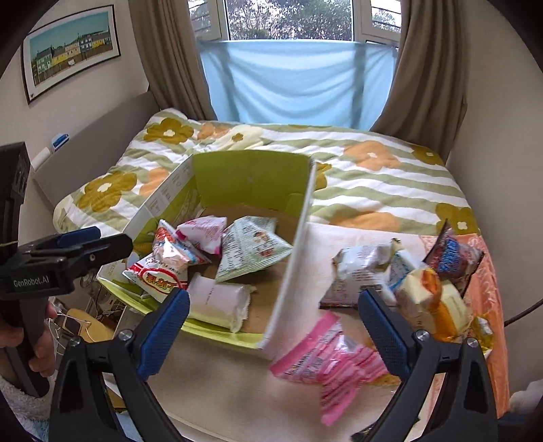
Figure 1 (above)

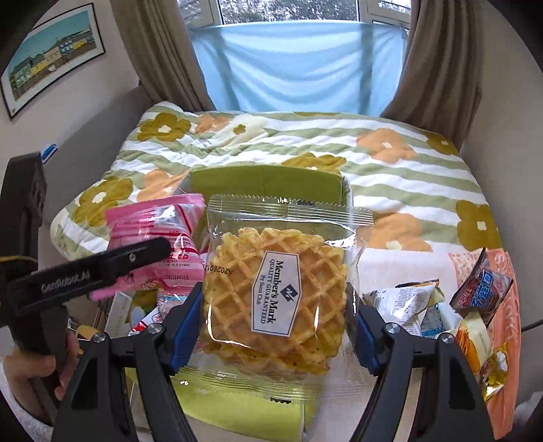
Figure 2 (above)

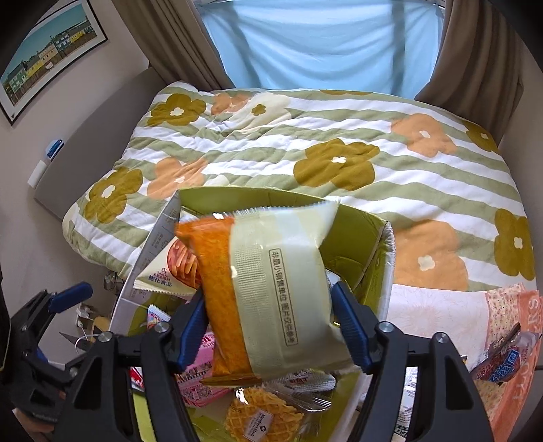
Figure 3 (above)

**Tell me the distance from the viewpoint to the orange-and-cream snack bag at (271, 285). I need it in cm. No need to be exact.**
9

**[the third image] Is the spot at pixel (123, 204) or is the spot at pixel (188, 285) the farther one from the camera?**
spot at pixel (123, 204)

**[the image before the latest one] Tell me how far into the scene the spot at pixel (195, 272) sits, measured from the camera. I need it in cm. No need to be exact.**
17

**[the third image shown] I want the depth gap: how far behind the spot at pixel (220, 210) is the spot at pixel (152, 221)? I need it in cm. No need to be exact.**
39

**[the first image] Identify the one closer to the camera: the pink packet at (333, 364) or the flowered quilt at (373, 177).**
pink packet

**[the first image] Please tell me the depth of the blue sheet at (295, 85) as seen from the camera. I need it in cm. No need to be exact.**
115

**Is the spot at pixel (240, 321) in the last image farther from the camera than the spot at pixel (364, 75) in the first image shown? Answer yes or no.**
No

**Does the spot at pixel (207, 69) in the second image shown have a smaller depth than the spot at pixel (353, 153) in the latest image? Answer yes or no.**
No

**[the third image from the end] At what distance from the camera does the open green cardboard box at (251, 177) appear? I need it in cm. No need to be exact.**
39

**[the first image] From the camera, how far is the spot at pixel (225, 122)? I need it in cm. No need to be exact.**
127

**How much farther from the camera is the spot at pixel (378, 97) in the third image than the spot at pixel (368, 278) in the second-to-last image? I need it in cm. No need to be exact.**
39

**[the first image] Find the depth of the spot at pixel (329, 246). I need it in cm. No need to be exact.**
36

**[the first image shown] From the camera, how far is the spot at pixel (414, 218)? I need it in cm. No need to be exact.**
61

